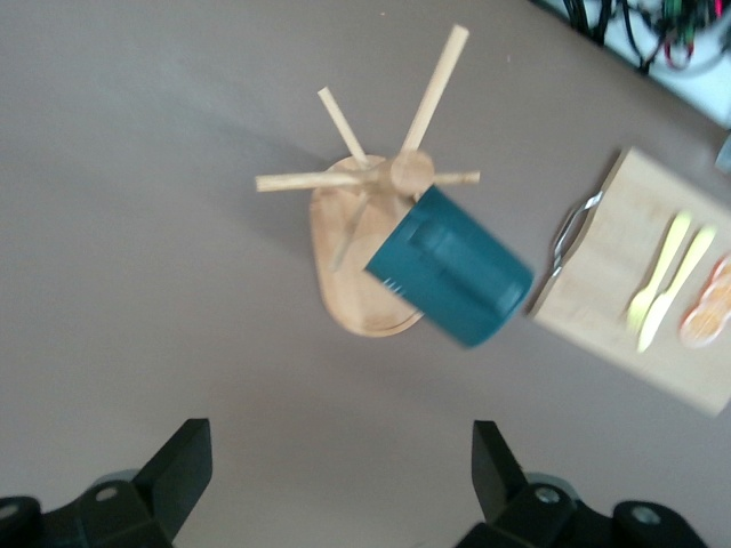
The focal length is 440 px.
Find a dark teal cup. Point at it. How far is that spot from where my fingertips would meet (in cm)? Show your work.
Where the fingertips would meet: pixel (341, 446), depth ≈ 16.4 cm
Dark teal cup: pixel (440, 262), depth ≈ 27.3 cm
Ahead = object depth − fingertip depth = 27.3 − 16.4 = 10.9 cm
Right of the fingertips ≈ 5.4 cm
Down from the fingertips ≈ -7.3 cm
Distance = √(ahead² + right² + down²) = √(10.9² + 5.4² + (-7.3)²) = 14.2 cm
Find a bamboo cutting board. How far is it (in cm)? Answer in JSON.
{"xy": [583, 303], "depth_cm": 56.8}
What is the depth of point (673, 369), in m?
0.604
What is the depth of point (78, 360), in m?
0.518
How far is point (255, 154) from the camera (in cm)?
50.3
